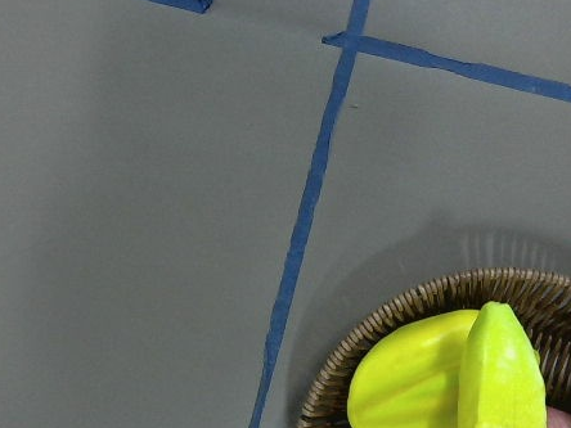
How far does the spot at pixel column 491, row 339 lie from the point of view of this shot? Reply in plain English. It's roughly 10.9 inches from the lens.
Straight-line distance, the spot at pixel column 10, row 49 to the spot at pixel column 350, row 211? Reply in plain English. Looks like 9.1 inches.
Tell me the distance from the camera to the spot at pixel column 274, row 158. Reply in plain English. About 14.2 inches.
the depth at the spot at pixel column 68, row 118? Reply in plain English. The camera is 14.1 inches from the spot at pixel column 68, row 118.
How far is the spot at pixel column 491, row 339 located from the spot at pixel column 274, row 158? Reply in plain English. It comes to 6.3 inches.
What distance separates the spot at pixel column 10, row 49 from the camera? Reply in plain English. It's 14.0 inches away.
How far does the spot at pixel column 68, row 118 sit from the spot at pixel column 347, row 25? Reply in plain English. That's roughly 7.0 inches.
How far is the spot at pixel column 153, row 423 from me, looking through this camera? Reply in plain English. The depth is 14.5 inches.
